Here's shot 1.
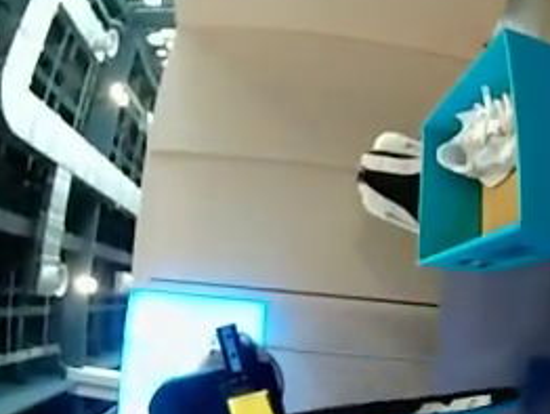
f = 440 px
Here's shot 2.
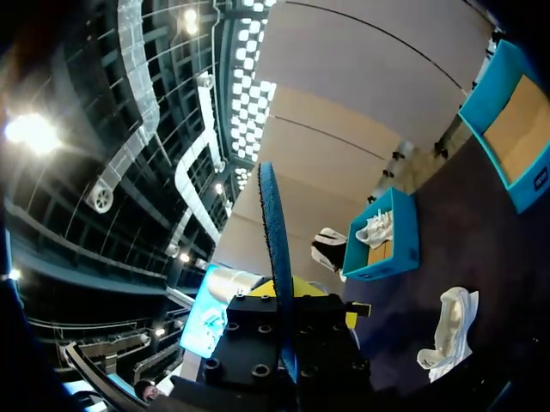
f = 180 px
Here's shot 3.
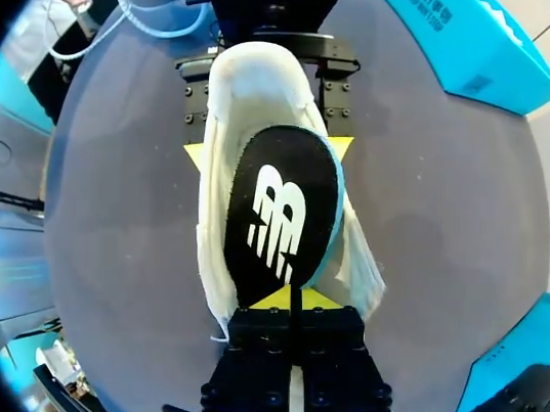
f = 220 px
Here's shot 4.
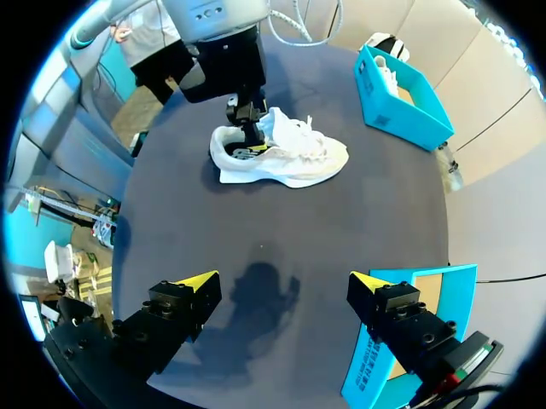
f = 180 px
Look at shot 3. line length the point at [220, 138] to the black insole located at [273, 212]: 0.05 meters
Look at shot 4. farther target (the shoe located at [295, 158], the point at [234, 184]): the point at [234, 184]
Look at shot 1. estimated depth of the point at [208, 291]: 2.13 meters
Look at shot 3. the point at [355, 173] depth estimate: 0.19 meters
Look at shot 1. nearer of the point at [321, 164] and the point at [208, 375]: the point at [208, 375]
